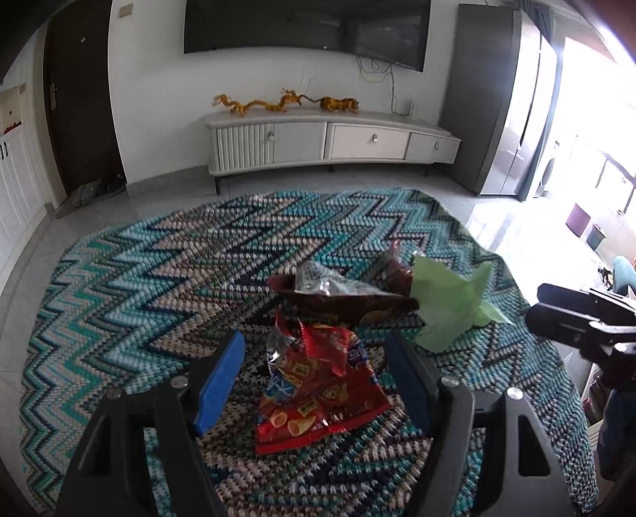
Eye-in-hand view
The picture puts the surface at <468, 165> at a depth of 1559 mm.
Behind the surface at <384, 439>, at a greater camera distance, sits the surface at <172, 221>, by 130 mm.
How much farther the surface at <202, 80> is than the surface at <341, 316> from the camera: 752 mm.
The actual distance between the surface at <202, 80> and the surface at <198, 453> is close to 1499 mm.
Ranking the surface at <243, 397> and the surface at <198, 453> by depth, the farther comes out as the surface at <243, 397>.
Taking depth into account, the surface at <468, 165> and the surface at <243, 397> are 2120 mm apart.
